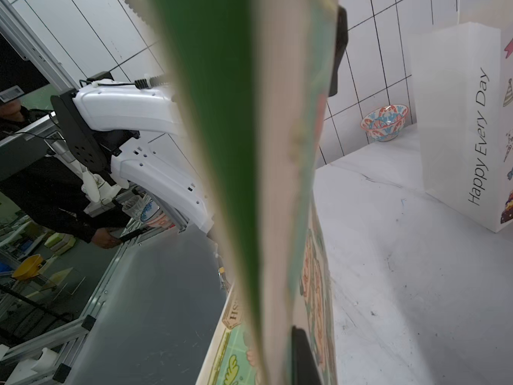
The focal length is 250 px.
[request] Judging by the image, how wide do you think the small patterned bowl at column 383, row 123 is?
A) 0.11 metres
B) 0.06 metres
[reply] A
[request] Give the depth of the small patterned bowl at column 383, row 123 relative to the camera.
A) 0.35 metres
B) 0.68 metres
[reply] B
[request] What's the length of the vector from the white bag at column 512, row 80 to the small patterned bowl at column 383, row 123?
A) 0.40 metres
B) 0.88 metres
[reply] A
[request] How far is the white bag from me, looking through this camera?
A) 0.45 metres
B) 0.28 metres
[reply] B
